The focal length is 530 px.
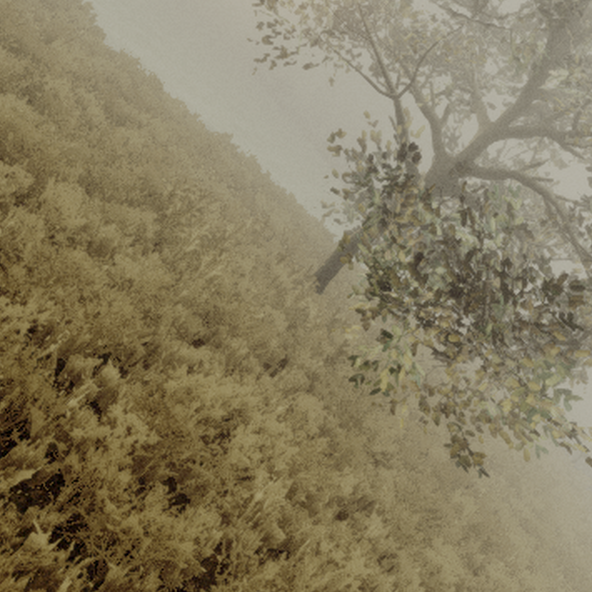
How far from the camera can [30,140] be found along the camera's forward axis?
19.9 feet

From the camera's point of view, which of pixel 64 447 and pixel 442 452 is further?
pixel 442 452

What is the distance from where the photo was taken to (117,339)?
5.20 meters

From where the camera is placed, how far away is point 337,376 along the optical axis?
28.4 ft

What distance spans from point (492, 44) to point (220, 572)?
13.7m

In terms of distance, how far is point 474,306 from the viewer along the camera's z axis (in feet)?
19.8

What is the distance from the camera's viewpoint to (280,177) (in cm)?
2456

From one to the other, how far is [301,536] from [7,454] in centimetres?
262

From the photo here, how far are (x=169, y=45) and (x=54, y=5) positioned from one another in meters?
21.0

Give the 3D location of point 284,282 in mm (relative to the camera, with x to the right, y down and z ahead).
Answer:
(-151, -277, 9935)

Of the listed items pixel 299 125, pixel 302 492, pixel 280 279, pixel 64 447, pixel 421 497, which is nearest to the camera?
pixel 64 447

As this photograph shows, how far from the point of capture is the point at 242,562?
15.0 feet

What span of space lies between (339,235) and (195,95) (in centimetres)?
887

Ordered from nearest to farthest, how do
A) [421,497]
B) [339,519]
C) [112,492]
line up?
[112,492] < [339,519] < [421,497]

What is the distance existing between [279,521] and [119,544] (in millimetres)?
1866

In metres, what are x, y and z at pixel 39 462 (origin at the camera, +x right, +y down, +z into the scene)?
(-1.66, 1.08, 3.85)

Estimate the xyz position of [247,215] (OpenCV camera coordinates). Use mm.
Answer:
(-1016, -1854, 12248)

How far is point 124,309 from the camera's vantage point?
5.04 m

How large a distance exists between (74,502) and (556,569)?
10.1 meters

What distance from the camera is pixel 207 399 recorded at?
5.09 metres

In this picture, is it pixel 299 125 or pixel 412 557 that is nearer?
pixel 412 557

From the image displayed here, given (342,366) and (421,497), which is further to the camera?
(342,366)

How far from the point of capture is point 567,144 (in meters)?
8.70
